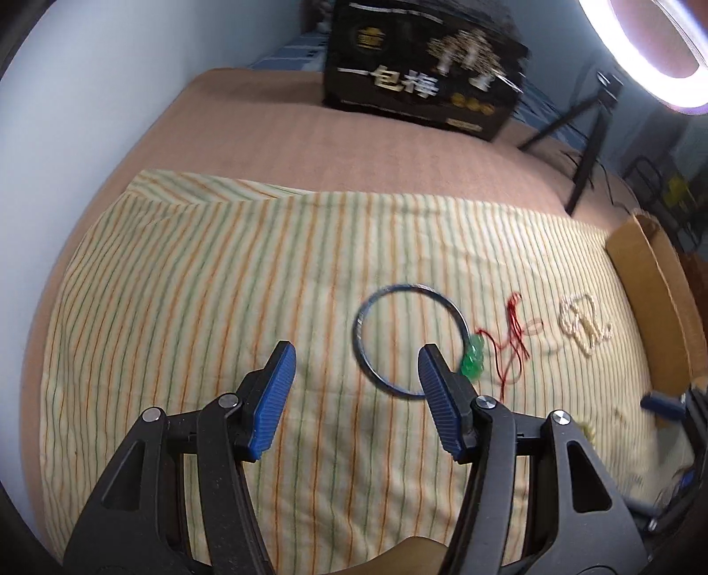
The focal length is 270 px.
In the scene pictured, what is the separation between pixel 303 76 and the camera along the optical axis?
0.323 m

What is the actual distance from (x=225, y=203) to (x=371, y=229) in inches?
4.26

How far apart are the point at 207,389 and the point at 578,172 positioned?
513mm

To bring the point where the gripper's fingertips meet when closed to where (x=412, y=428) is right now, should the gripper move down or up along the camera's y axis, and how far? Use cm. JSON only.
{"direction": "down", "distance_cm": 4.3}

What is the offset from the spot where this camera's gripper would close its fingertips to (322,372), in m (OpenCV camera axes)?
(-0.016, 0.013, 0.004)

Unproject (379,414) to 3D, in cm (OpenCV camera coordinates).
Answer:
(1.3, 7.0, 12.8)

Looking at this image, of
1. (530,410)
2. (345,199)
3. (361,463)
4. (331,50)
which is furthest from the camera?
(331,50)

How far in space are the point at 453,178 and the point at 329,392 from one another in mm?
218

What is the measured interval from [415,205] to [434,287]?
0.226 ft

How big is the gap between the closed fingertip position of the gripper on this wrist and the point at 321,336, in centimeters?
2.3

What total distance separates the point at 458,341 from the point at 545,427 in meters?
0.095

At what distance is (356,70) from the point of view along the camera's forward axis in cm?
23.5

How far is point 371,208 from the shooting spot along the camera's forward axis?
0.633 ft

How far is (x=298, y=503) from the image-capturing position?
0.324 ft

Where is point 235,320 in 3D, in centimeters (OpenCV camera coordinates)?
(-6.6, 2.3, 14.1)

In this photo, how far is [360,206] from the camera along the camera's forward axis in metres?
0.192

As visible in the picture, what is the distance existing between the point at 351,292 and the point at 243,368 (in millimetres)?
75

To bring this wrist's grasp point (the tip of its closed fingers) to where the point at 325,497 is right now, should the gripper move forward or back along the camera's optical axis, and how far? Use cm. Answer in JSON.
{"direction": "back", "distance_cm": 2.8}

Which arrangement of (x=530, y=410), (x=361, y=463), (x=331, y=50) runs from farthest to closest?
1. (x=331, y=50)
2. (x=530, y=410)
3. (x=361, y=463)

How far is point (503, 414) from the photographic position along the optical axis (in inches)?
2.57

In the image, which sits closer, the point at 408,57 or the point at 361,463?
the point at 361,463

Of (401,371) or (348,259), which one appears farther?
(348,259)

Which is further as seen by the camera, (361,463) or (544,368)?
(544,368)

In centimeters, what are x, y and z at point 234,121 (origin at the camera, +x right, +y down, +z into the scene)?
(-13.2, -17.3, 24.4)

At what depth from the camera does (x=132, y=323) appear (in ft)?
0.412

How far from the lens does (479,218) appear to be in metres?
0.210

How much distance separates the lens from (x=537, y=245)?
8.17 inches
